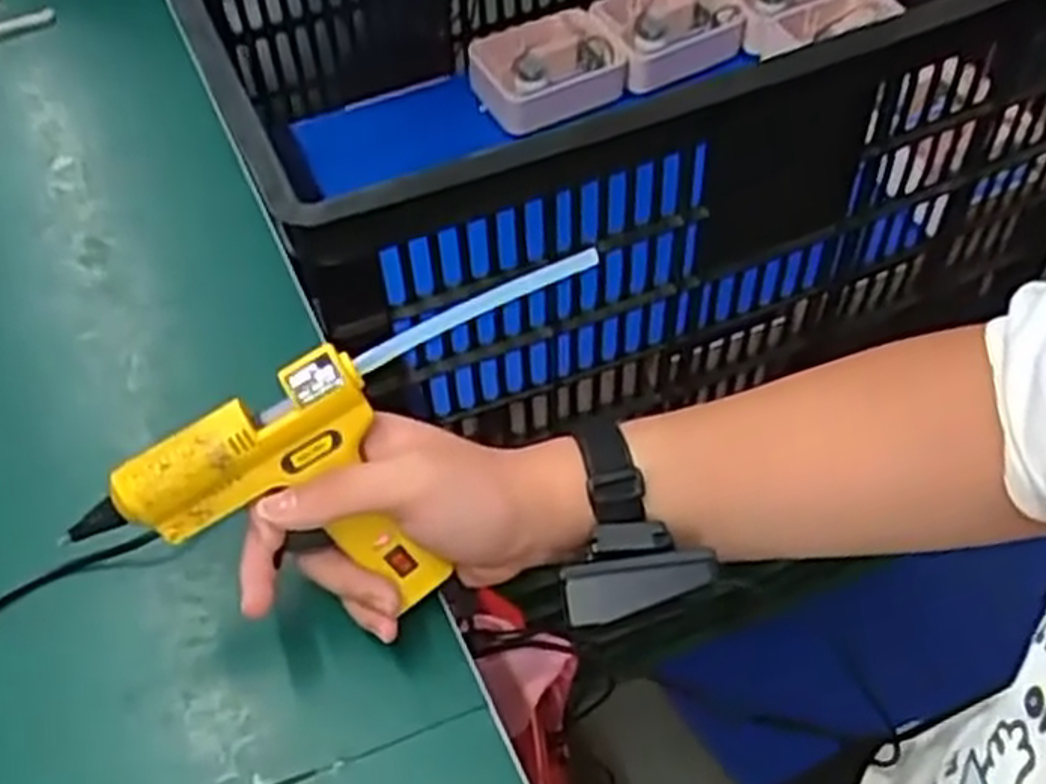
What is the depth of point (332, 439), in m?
0.468
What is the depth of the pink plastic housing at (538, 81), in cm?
99.7
